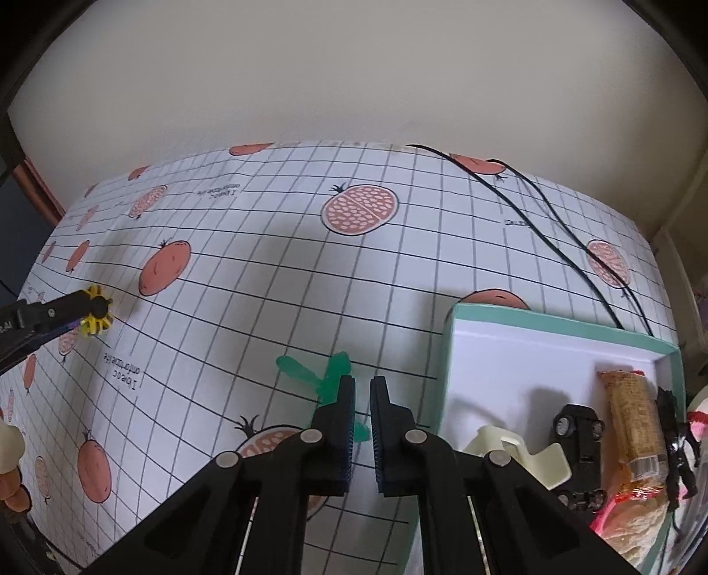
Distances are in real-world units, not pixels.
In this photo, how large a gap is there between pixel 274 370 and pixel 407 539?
12.2 cm

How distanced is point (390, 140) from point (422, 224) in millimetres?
153

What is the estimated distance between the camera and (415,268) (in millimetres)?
178

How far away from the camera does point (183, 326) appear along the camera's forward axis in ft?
0.56

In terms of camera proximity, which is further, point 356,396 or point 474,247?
point 474,247

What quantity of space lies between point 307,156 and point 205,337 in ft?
0.69

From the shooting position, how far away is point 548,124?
0.19 meters

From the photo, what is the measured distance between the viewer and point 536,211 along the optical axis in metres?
0.20

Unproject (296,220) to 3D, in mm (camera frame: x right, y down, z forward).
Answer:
(-48, -73, 208)

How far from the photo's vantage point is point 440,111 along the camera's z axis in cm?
22.6

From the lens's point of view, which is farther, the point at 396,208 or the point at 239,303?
the point at 396,208

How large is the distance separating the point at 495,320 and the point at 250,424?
0.15 metres

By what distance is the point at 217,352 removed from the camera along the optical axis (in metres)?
0.16

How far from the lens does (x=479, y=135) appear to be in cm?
23.6

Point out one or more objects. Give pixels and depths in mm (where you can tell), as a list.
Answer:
- teal-rimmed tray (553,323): 128 mm
- wrapped snack bar (633,425)
- black toy car (580,438)

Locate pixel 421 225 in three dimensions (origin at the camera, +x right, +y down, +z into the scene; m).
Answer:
(0.049, -0.065, 0.196)

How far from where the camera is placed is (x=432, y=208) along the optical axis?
20.4 centimetres
